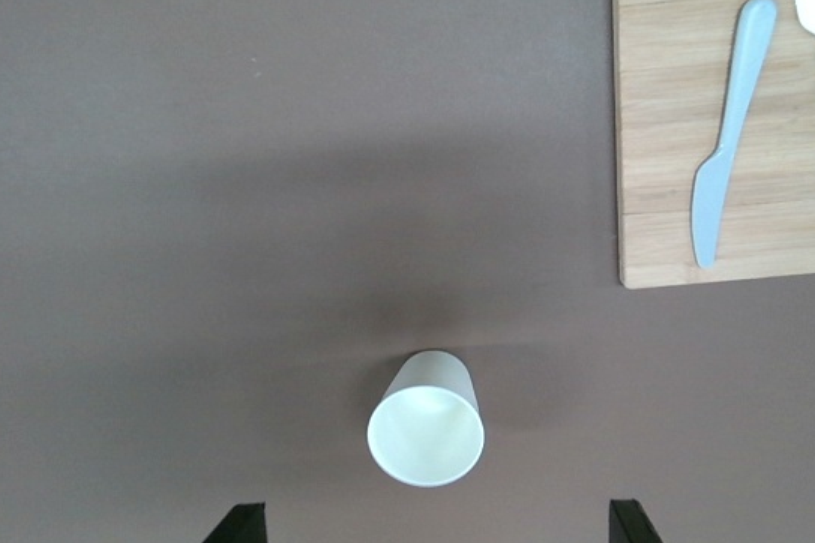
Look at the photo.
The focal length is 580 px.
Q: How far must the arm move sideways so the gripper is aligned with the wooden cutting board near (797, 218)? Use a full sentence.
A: To line the gripper up with the wooden cutting board near (797, 218), it needs to move 24 cm right.
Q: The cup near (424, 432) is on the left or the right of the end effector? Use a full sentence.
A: To line up with the cup near (424, 432), the gripper must shift left.
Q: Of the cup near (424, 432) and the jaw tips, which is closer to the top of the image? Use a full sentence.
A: The cup near (424, 432) is closer to the top edge than the jaw tips.
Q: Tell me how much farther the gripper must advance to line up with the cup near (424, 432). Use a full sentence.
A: The axial distance from the jaws to the cup near (424, 432) is 27 cm.
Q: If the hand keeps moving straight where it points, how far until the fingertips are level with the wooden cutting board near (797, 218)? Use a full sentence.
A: Measured along the approach axis, the fingertips are short of the wooden cutting board near (797, 218) by 25 cm.
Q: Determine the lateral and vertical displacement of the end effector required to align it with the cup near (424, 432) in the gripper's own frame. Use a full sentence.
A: The alignment correction needed for the cup near (424, 432) in the gripper's frame is 3 cm left and 7 cm down.
